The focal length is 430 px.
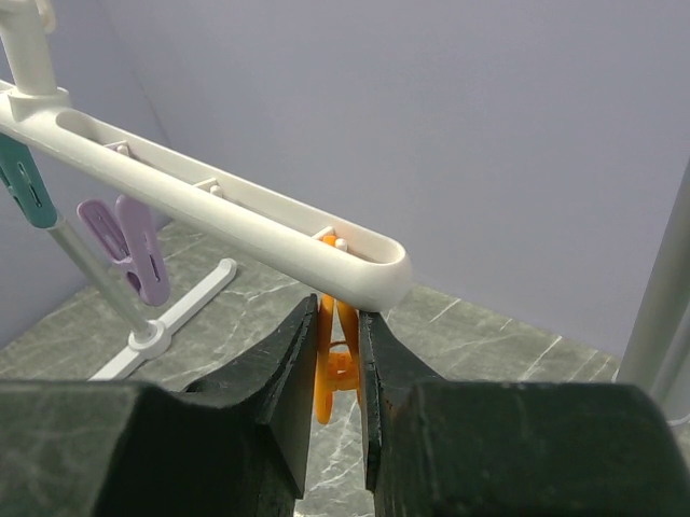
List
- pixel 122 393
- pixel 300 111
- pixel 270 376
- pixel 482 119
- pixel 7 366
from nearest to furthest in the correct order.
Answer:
pixel 122 393 < pixel 270 376 < pixel 482 119 < pixel 300 111 < pixel 7 366

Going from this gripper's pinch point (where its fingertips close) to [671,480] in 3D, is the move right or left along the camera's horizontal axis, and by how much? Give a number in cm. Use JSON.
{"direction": "right", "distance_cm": 2.8}

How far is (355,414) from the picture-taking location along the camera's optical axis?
546mm

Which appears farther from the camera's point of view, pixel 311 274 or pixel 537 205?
pixel 537 205

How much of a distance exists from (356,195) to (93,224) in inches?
18.90

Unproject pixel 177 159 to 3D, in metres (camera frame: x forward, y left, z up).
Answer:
(0.173, 0.072, 0.039)

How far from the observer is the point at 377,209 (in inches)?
25.45

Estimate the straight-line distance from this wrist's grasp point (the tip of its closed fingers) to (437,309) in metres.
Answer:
0.521

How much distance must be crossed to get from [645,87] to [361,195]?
0.379 meters

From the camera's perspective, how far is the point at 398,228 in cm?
64.7

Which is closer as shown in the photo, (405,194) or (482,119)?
(482,119)

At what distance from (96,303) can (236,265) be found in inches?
10.47

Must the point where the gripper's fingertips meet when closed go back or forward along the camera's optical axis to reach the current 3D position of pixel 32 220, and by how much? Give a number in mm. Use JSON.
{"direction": "forward", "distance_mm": 101}

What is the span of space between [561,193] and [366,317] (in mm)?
416

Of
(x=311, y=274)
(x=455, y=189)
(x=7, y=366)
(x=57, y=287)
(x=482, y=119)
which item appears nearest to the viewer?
(x=311, y=274)

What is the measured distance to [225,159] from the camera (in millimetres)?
803

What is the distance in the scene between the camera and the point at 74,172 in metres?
0.748

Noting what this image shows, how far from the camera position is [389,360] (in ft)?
0.296

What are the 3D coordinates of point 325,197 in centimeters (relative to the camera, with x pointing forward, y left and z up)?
(70.4, 4.7, 9.7)

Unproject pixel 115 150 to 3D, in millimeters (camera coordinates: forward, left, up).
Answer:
(182, 103, 46)

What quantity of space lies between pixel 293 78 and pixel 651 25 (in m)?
0.405

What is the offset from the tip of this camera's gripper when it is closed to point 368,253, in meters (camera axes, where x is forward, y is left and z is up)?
(-0.016, -0.010, 0.019)

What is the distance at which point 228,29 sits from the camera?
587mm

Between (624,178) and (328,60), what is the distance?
36.0 centimetres

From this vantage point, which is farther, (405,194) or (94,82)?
(94,82)

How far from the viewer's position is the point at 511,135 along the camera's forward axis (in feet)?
1.480

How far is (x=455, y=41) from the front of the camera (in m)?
0.422
